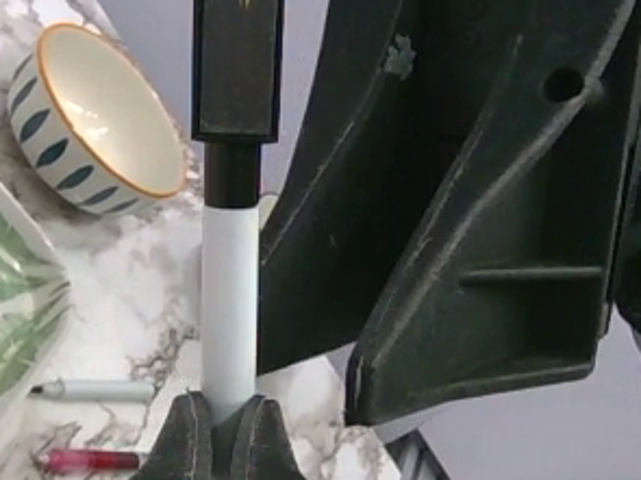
The point at (531,31) is how far from the camera (centimeters)? Just the number.
18.4
what is distance of the black cap at pixel (240,55) to the camera
[centimeters] Just the number.
12.0
How far away from the viewer does the thin white pen at pixel (227,292) sit (centimeters)? Just the number.
13.2
Can you tell how far the point at (637,98) is from the camera (centimeters)? Just the number.
19.0
distance the thin white pen at pixel (227,292) and the black cap at pixel (240,55)
[centimeters] Just the number.
3.6
